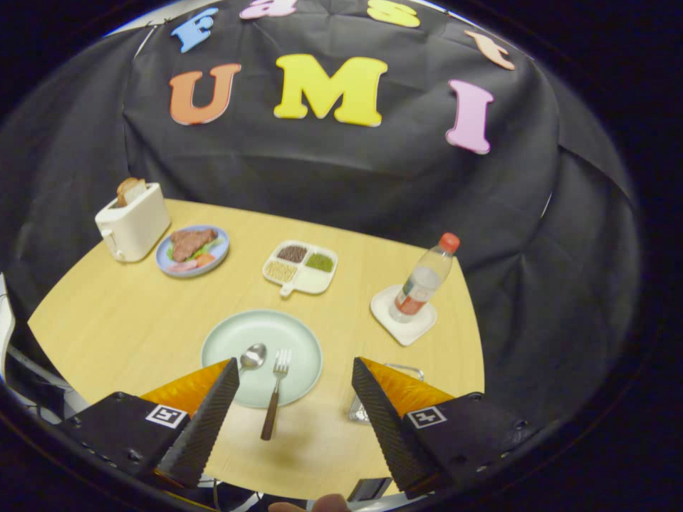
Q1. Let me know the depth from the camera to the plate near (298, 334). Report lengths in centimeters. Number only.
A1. 37.2

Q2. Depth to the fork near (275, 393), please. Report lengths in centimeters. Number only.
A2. 27.1

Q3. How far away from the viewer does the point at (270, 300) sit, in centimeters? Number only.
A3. 44.0

